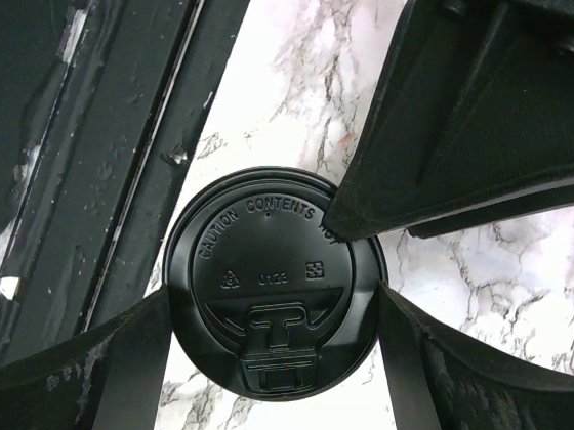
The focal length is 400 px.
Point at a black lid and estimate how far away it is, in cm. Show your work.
Position in the image: (274, 312)
Opposite edges: (275, 168), (275, 399)
Span in the image = 399 - 168 = 231 px
Real span ~ 8.2 cm
Depth = focal length * real span / span in the image = 400 * 8.2 / 231 = 14.2 cm
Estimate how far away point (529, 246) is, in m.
0.260
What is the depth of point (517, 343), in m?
0.261
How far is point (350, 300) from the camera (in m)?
0.144
